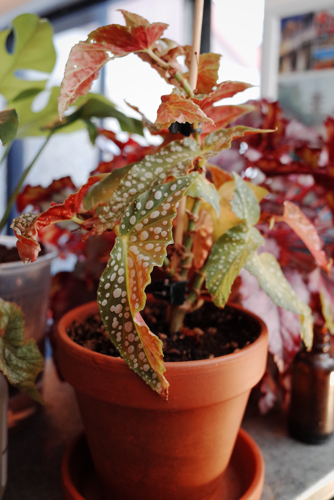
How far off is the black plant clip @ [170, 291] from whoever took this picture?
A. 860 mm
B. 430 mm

B. 430 mm

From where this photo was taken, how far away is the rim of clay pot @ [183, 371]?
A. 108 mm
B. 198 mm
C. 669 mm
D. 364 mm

D. 364 mm

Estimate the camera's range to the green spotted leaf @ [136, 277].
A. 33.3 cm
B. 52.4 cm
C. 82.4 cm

A. 33.3 cm

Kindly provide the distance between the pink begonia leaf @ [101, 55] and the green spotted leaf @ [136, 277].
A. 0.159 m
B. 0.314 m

A. 0.159 m

